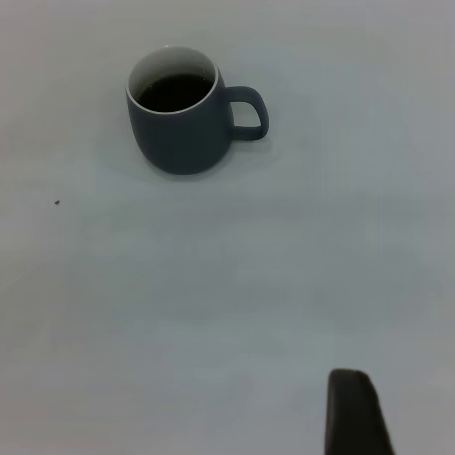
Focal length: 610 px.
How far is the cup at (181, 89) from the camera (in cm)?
57.1
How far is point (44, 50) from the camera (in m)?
0.67
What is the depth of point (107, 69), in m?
0.65
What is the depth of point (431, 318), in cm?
49.4
